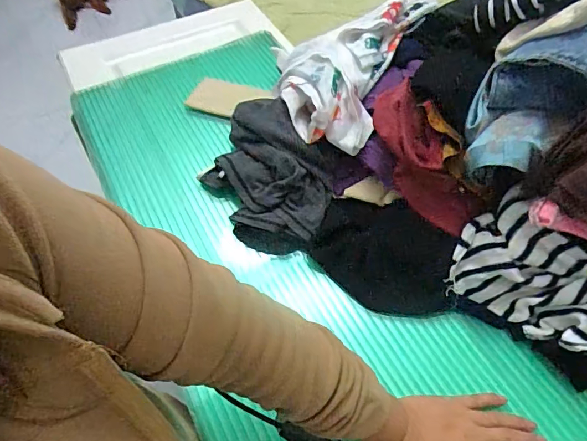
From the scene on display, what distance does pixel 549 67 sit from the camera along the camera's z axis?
472 millimetres

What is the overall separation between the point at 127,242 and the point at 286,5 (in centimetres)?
85.6

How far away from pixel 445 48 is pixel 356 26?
14.9cm

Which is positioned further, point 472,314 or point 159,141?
point 159,141

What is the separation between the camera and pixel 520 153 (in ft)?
1.584

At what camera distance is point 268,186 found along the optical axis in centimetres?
62.8

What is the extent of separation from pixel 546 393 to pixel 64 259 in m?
0.526

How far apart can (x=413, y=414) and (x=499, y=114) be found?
0.350 metres

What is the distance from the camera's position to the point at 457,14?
60.6cm

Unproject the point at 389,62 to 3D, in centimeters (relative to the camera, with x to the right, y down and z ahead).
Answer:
(13.7, -22.7, 63.8)

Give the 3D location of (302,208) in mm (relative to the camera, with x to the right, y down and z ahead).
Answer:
(12, -17, 618)

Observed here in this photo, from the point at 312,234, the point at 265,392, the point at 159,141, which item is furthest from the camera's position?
the point at 159,141

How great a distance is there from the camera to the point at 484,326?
541mm

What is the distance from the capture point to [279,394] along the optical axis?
35.6 centimetres

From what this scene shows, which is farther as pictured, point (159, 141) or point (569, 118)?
point (159, 141)

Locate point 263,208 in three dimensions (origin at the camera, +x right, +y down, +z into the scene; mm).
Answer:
(-42, -17, 621)

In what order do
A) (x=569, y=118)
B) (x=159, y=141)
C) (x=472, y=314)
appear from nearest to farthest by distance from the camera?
1. (x=569, y=118)
2. (x=472, y=314)
3. (x=159, y=141)

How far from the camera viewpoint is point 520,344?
0.525 metres

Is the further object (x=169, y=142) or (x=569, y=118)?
(x=169, y=142)

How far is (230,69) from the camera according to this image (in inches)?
31.46

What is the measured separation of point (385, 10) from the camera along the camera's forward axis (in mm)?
658

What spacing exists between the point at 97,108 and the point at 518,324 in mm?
701

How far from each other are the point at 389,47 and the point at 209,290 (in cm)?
49.3
